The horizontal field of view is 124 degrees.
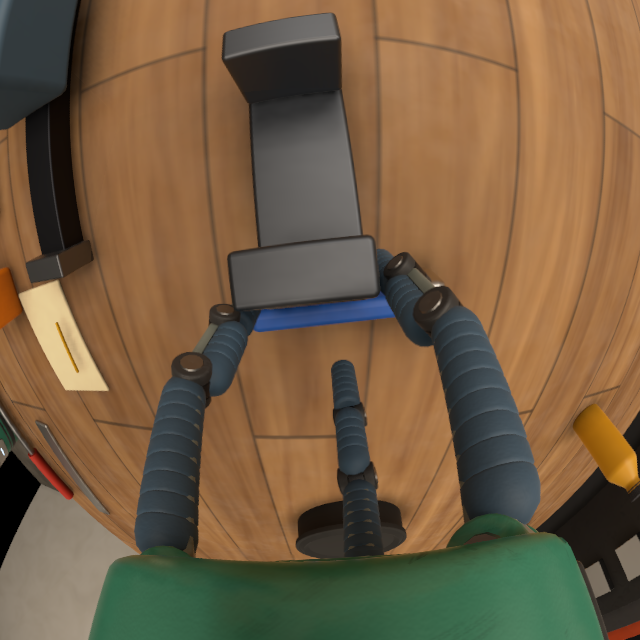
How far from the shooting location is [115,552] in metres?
1.919

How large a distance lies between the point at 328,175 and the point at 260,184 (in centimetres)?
3.9

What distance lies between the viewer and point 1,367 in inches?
10.67

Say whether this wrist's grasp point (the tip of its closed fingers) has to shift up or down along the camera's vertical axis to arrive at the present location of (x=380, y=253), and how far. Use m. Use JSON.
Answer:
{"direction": "up", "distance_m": 0.035}

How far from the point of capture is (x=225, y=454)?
0.329 metres

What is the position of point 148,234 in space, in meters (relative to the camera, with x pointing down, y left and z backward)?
(-0.068, 0.137, -0.202)

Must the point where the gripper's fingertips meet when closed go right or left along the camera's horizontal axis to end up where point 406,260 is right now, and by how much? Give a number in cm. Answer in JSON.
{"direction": "right", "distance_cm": 3.3}

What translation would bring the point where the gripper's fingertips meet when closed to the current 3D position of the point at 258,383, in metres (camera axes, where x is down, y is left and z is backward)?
(0.060, 0.062, -0.106)

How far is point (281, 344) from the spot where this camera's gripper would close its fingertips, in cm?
9.5

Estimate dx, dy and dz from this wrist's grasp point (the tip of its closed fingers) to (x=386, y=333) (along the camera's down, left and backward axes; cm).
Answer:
(1.1, -5.4, -8.3)

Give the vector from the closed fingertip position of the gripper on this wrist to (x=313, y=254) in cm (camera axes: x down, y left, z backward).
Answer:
(-2.6, 0.6, 5.7)

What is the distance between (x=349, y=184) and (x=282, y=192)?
0.124ft

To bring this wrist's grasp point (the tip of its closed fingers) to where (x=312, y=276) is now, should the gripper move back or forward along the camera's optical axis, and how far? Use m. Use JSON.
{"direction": "back", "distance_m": 0.056}

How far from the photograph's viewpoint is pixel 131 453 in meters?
0.340

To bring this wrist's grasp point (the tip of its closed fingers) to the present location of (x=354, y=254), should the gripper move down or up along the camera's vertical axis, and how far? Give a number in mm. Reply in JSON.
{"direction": "up", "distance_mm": 25}

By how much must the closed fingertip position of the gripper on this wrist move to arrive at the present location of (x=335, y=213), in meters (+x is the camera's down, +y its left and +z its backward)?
(-0.059, -0.005, 0.012)

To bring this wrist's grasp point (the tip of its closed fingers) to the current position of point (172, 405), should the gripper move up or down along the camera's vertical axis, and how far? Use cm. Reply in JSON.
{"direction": "down", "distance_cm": 2.5}

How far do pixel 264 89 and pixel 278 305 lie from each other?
130 mm

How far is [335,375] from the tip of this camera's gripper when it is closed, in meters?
0.038

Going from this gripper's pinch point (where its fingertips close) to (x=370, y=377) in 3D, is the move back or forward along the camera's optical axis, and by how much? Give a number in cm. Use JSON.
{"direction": "forward", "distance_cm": 10.5}
